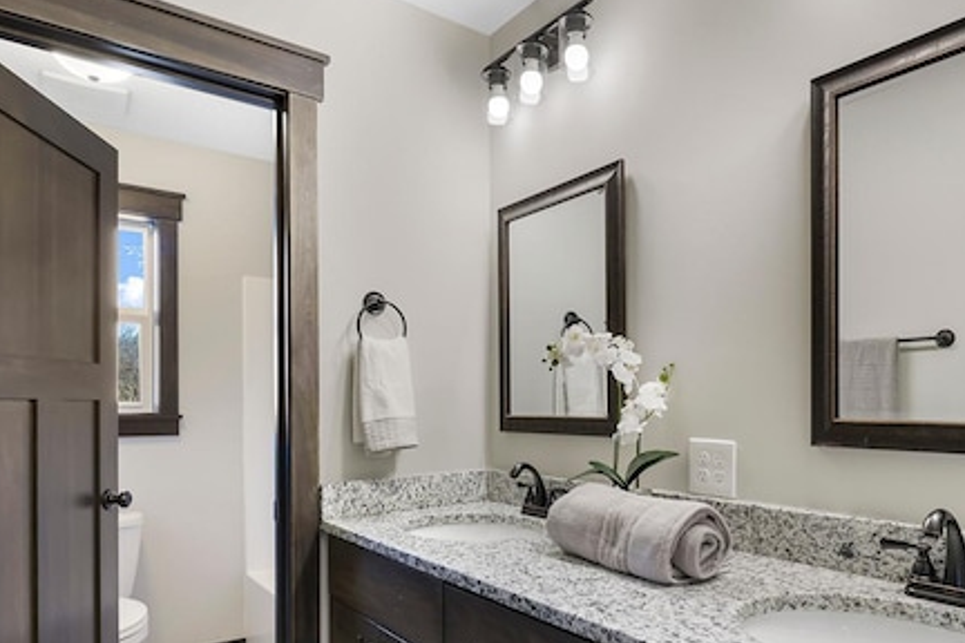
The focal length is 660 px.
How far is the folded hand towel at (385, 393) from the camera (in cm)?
185.5
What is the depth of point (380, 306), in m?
1.92
